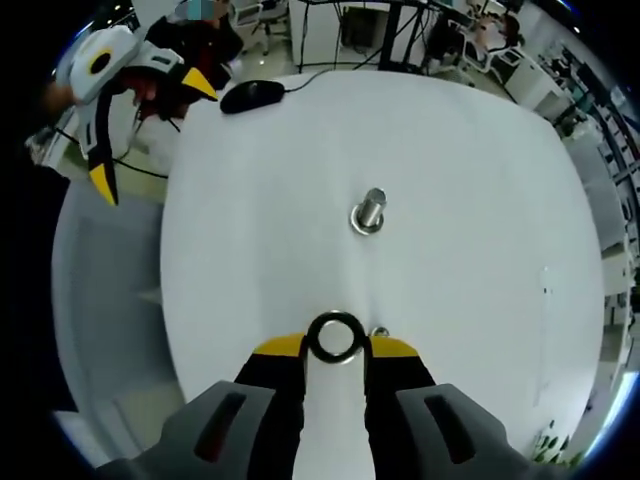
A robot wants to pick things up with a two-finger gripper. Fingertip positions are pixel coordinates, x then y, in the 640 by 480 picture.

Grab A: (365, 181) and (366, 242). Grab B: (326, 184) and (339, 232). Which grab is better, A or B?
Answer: A

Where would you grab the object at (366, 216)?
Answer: [[351, 200], [388, 221]]

